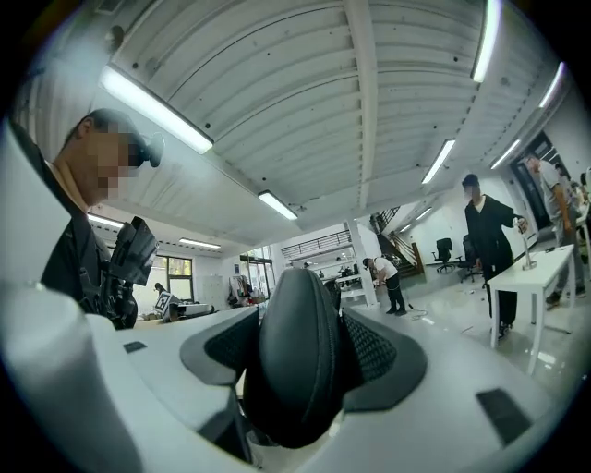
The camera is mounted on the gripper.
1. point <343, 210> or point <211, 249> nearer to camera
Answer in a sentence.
That's point <343, 210>.
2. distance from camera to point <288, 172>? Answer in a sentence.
The camera is 2.09 m from point <288, 172>.
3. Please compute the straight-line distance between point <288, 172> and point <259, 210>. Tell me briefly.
Around 1.25 m, point to point.
